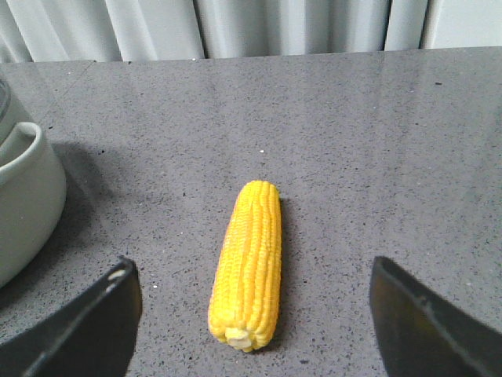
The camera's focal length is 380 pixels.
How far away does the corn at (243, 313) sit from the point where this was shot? 26.7 cm.
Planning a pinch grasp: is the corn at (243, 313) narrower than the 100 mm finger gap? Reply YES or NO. YES.
